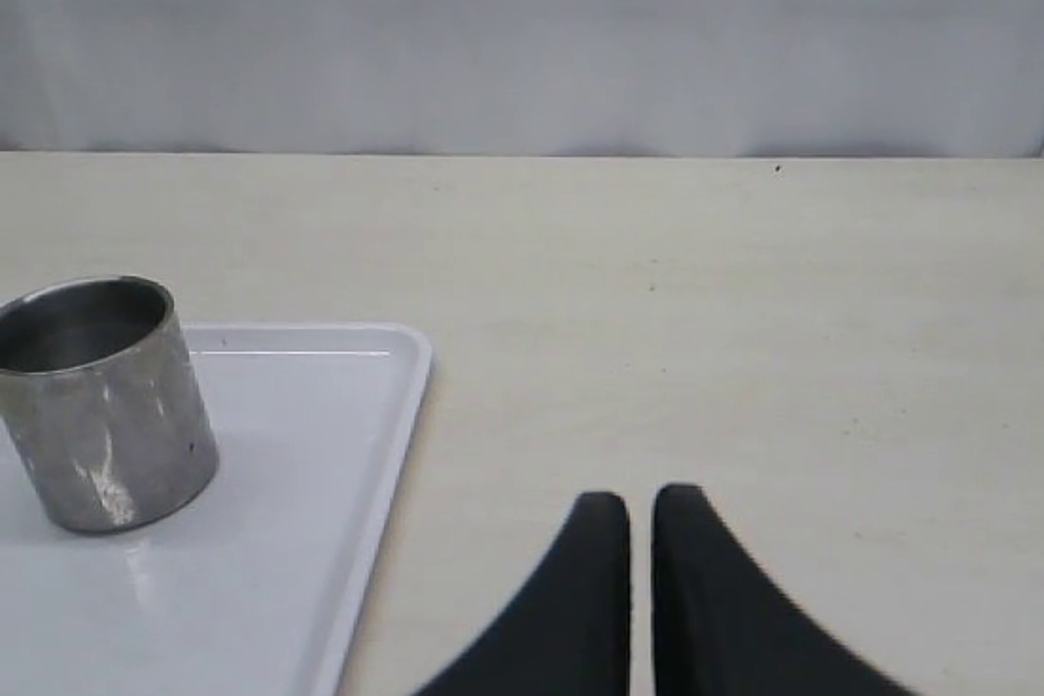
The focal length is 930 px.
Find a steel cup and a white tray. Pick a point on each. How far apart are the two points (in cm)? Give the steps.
Steel cup: pixel (104, 405), depth: about 35.3 cm
White tray: pixel (286, 568), depth: about 36.3 cm
Difference in the image plane: about 9.1 cm
Depth difference = 36.3 - 35.3 = 1.0 cm
Distance = sqrt(difference in the image plane^2 + depth difference^2) = sqrt(9.1^2 + 1.0^2) = 9.2 cm
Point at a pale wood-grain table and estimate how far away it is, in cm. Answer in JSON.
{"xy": [852, 301], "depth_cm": 53.4}
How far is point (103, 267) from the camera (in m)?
0.55
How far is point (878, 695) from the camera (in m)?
0.07
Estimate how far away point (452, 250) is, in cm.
57.6
